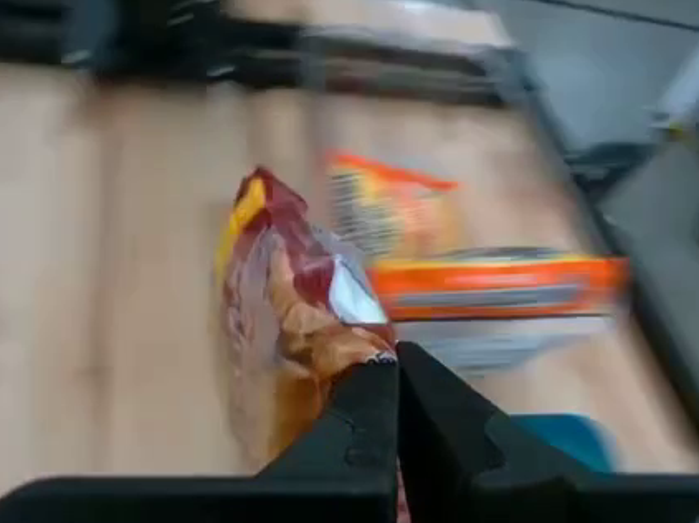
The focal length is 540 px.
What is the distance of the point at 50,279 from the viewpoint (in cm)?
31.9

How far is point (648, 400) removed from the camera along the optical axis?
1.296ft

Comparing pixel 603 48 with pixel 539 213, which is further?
pixel 603 48

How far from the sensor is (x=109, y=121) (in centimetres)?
40.3

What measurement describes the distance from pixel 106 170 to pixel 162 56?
115 millimetres

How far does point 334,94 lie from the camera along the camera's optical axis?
496 mm

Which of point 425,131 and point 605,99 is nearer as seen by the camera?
point 425,131

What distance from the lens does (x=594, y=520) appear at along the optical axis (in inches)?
1.46

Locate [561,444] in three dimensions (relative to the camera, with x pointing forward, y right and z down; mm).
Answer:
(294, 117, 102)

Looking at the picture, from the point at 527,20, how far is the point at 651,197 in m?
1.12

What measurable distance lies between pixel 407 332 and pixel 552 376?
0.17 meters

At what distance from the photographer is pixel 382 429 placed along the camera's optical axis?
2.69 inches

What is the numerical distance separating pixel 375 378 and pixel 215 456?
0.760ft

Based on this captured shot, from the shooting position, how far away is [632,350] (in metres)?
0.42

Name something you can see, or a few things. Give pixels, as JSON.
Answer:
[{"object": "packet", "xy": [349, 353]}]

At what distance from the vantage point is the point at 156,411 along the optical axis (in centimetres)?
29.2

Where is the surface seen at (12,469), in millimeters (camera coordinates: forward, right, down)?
(257, -164, 101)

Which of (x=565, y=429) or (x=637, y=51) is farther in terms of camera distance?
(x=637, y=51)
